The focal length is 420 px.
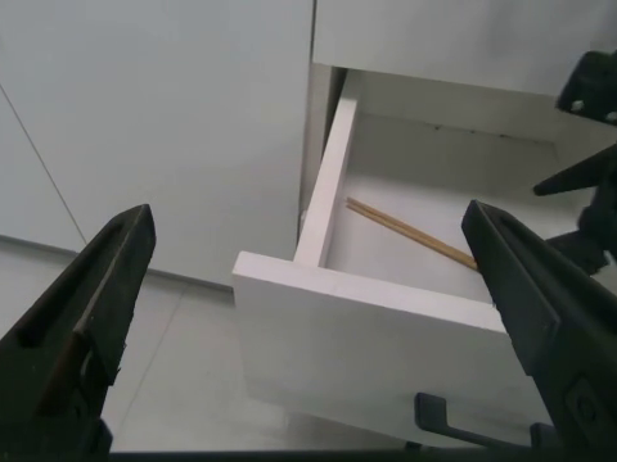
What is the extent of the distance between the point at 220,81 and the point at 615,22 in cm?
32.7

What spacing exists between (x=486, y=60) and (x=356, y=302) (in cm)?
25.0

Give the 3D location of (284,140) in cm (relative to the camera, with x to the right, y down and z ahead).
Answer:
(-2.8, -9.9, 45.8)

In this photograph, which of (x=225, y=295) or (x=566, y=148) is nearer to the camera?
(x=566, y=148)

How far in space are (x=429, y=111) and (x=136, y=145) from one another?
397 millimetres

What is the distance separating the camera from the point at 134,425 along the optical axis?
636 mm

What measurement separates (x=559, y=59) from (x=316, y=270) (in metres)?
0.27

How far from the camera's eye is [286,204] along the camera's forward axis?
529mm

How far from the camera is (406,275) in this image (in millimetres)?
451

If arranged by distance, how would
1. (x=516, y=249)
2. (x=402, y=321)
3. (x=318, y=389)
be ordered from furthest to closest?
1. (x=318, y=389)
2. (x=402, y=321)
3. (x=516, y=249)

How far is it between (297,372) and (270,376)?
1.12 inches

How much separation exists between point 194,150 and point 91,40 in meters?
0.15

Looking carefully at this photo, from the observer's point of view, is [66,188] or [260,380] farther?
[66,188]

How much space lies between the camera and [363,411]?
0.34 m

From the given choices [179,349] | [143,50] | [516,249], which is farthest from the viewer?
[179,349]

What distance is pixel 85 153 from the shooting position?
529 mm

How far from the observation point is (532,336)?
0.10 m

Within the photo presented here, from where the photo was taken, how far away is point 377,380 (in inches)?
11.77

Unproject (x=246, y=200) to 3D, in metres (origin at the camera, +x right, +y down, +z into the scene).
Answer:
(-0.083, -0.039, 0.537)

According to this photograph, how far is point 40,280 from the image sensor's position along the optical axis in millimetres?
798

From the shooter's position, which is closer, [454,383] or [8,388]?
[8,388]

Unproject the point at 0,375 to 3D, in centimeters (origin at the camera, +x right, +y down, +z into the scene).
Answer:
(-5.3, 2.5, 6.7)

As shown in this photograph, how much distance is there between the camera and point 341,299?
23.5 centimetres
